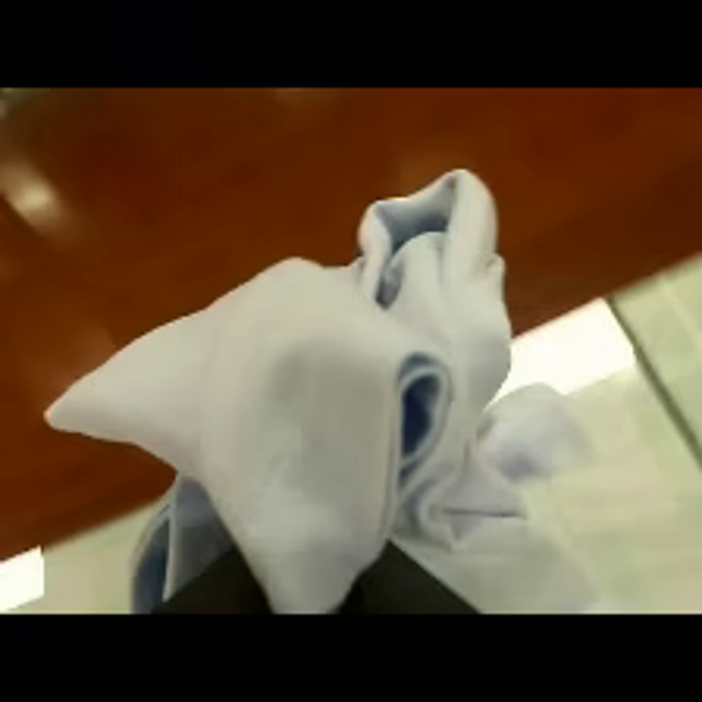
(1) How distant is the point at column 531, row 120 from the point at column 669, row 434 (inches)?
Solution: Roughly 11.8 inches.
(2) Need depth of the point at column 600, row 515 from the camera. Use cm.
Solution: Roughly 43.0 centimetres.
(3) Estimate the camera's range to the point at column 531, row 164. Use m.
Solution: Roughly 0.582 metres.
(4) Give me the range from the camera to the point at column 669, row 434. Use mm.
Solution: Roughly 442 millimetres.
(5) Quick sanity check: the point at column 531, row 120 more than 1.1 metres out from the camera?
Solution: No.
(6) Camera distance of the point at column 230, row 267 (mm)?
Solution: Roughly 621 millimetres.
